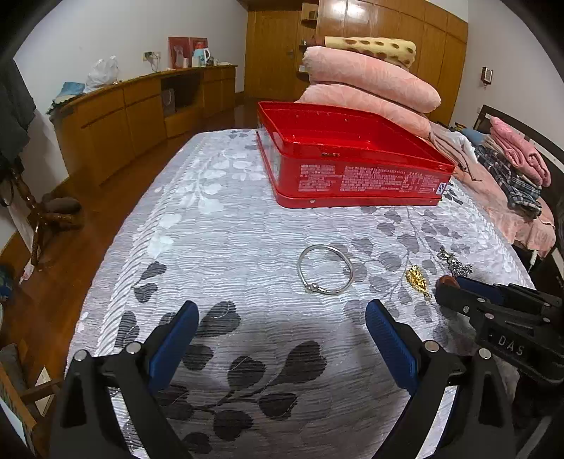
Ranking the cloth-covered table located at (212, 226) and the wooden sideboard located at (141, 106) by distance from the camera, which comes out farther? wooden sideboard
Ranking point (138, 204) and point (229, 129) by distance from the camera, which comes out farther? point (229, 129)
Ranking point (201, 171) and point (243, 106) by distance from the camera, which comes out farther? point (243, 106)
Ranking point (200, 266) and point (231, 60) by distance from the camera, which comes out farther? point (231, 60)
